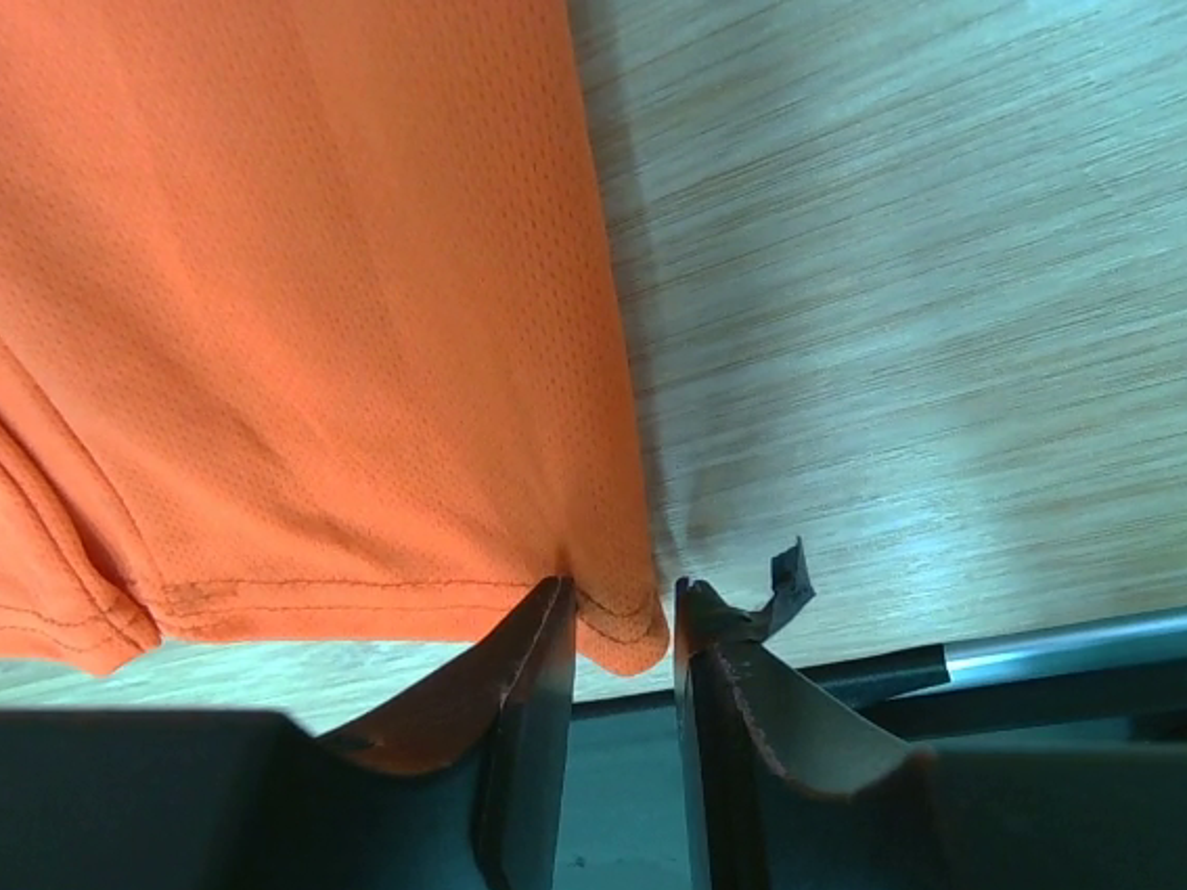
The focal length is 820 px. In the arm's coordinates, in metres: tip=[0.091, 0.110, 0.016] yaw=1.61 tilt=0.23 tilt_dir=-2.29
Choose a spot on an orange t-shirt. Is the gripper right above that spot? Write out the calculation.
Orange t-shirt: at (296, 377)
Where the gripper would land: (622, 598)
Gap right in the picture ≈ -0.057 m
Gap up in the picture ≈ 0.037 m
Picture right, in the arm's axes = (cos(yaw), sin(yaw)) = (cos(1.61), sin(1.61)) = (-0.039, 0.999)
Picture up, in the arm's axes = (-sin(yaw), cos(yaw)) = (-0.999, -0.039)
Move = gap right × picture right + gap up × picture up = -0.057 × (-0.039, 0.999) + 0.037 × (-0.999, -0.039) = (-0.035, -0.058) m
Target = tip + move = (0.091, 0.110) + (-0.035, -0.058) = (0.056, 0.052) m
Distance to move = √((-0.035)² + (-0.058)²) = 0.068 m
Lined up (within 0.02 m)? 0.068 ≥ 0.02, so no
